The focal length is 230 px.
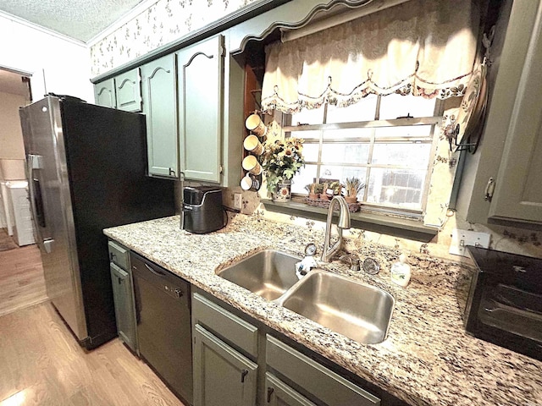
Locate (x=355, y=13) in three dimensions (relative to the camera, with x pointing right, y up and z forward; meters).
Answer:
(0.37, 0.84, 1.00)

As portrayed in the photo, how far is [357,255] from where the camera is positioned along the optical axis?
1.18m

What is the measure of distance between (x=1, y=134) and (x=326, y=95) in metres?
5.75

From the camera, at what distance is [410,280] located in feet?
3.41

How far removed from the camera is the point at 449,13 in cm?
89

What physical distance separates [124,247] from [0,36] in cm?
235

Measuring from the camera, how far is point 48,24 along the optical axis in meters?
2.11

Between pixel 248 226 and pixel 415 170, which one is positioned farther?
pixel 248 226

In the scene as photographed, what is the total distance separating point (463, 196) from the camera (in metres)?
0.84

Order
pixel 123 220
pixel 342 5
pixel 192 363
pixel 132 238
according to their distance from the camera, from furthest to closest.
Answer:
pixel 123 220 → pixel 132 238 → pixel 192 363 → pixel 342 5

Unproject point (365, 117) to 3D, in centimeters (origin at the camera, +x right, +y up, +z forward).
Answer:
(53, 49, 128)

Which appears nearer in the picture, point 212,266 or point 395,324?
point 395,324

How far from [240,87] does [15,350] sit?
2.44 meters

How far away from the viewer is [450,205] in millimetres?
964

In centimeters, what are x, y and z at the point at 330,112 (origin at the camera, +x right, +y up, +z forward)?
(37, 56, 139)

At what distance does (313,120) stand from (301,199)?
52 cm

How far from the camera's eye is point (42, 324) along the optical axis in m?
1.89

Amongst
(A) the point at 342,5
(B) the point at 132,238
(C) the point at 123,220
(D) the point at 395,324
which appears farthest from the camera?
(C) the point at 123,220

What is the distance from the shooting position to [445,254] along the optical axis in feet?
3.29

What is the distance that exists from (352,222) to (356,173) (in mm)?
318

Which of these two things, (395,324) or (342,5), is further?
(342,5)

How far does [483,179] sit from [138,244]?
1.59 m

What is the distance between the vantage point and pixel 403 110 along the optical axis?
116cm
